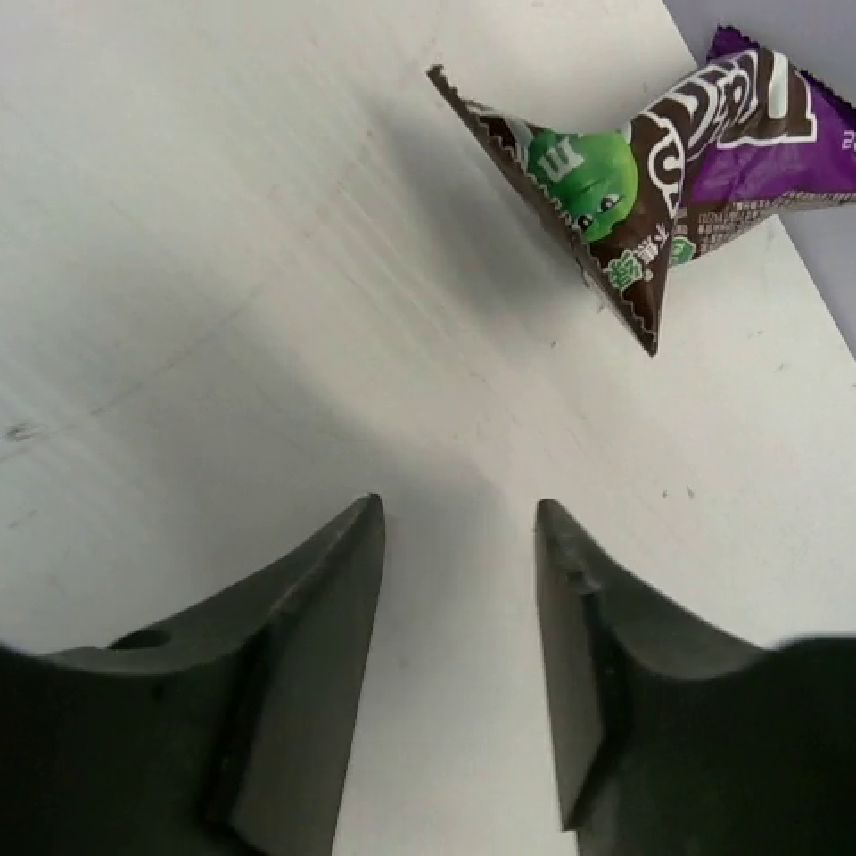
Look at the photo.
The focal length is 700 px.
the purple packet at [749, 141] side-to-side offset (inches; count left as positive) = -2.6
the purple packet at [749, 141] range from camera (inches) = 6.2
